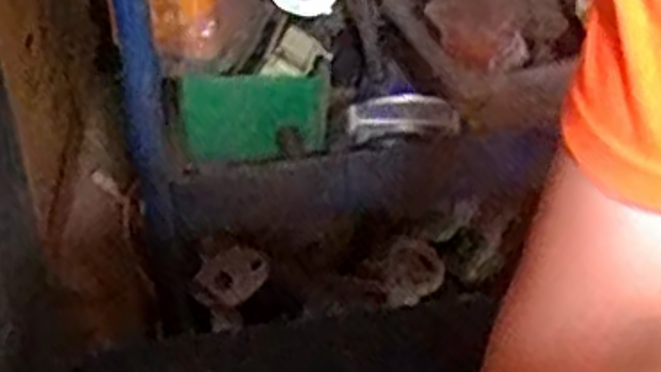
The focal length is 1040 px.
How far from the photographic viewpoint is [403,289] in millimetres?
843

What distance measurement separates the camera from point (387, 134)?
743 millimetres

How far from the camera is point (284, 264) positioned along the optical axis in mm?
885

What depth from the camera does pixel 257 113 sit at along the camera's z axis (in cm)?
77.9

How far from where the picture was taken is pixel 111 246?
0.83 meters

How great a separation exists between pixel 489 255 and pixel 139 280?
293 millimetres

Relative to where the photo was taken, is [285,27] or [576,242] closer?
[576,242]

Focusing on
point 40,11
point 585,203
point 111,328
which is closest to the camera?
point 585,203

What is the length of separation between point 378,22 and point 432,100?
0.13 meters

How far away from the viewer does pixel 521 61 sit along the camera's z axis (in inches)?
30.66

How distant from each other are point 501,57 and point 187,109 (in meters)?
0.23

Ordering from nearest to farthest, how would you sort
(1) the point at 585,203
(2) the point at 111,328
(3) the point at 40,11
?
(1) the point at 585,203 < (3) the point at 40,11 < (2) the point at 111,328

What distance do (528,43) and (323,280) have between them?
0.897 feet

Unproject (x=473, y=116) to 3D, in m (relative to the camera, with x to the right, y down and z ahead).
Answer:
(0.105, -0.051, 0.765)

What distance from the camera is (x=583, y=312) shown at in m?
0.36

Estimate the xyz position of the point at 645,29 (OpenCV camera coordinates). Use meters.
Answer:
(0.094, -0.047, 0.310)

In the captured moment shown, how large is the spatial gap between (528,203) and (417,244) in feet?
0.33

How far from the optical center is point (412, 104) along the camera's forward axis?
736mm

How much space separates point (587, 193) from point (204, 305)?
547mm

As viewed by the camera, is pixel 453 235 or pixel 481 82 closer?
pixel 481 82

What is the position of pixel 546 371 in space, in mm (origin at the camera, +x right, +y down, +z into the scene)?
(76, 66, 369)

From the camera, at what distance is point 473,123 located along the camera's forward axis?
770 mm

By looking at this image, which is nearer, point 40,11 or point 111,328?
point 40,11
